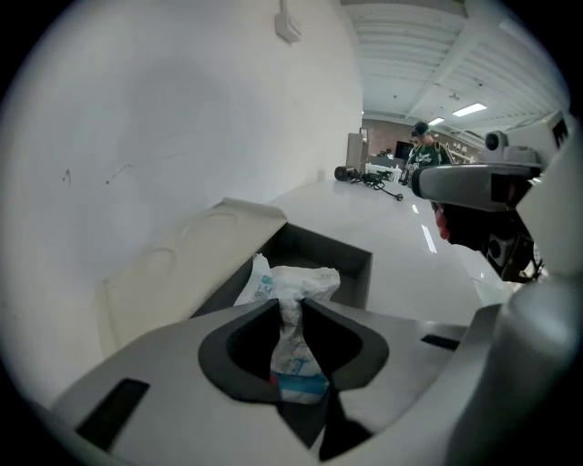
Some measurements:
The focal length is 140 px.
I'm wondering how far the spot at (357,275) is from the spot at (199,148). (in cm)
34.5 cm
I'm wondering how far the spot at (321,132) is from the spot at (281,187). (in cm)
42.2 cm
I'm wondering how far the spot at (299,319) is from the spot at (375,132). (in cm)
723.2 cm
